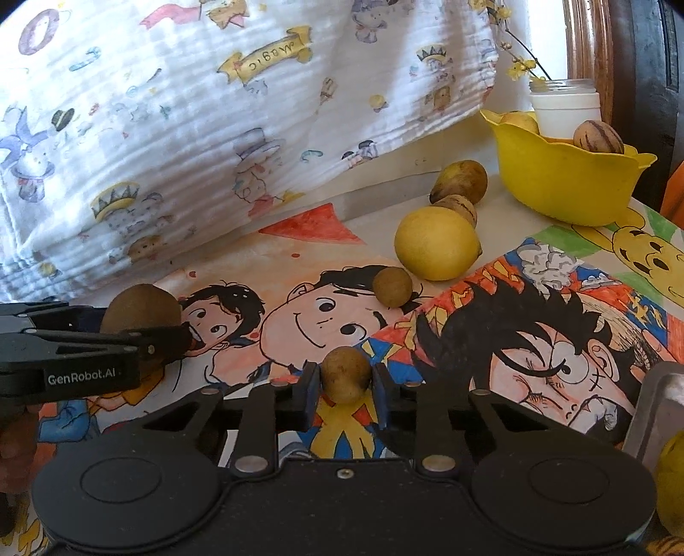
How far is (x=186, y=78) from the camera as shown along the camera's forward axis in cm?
15.0

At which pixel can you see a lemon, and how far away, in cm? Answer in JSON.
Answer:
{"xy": [435, 243], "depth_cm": 21.3}

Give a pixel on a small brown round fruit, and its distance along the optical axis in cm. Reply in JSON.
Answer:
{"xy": [392, 287], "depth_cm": 21.2}

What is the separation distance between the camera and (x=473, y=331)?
0.192m

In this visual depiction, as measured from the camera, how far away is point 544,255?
24.6cm

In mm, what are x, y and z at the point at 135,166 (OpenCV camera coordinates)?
(-136, -84, 163)

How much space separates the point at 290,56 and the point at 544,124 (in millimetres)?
258

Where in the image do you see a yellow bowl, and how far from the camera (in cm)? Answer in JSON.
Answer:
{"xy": [569, 180], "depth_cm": 23.5}

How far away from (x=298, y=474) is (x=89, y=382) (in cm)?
11.3

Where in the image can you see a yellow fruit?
[671, 482]

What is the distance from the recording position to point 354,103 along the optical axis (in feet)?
0.806

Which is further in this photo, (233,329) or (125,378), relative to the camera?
(233,329)

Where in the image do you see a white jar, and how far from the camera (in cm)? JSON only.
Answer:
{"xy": [565, 112], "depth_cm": 21.9}

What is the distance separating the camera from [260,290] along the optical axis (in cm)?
25.0

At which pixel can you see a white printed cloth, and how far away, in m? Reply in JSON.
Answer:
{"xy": [213, 129], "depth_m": 0.180}

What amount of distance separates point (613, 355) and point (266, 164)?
0.284 metres

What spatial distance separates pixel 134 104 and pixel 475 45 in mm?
341

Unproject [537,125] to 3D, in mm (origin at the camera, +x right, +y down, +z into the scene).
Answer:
(217, -191, 277)

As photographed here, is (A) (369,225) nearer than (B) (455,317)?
No

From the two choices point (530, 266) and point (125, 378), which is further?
point (530, 266)

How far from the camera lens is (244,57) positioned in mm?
160

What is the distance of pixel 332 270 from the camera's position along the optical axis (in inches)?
10.28

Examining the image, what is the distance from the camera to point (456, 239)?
0.690 ft
